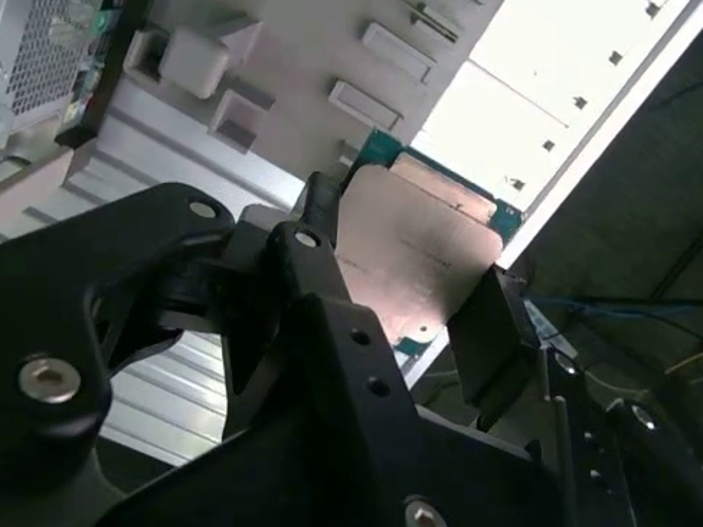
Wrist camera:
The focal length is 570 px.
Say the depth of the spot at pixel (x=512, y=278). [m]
0.144 m.

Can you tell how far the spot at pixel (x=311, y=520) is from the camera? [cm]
6.5 cm.

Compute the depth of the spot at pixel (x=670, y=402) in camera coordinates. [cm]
151.5 cm.

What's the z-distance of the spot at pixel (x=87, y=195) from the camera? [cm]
48.9 cm.

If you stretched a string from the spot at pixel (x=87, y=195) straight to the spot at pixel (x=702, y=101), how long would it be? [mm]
1248 mm.

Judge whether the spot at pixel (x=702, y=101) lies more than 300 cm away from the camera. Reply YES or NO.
NO.

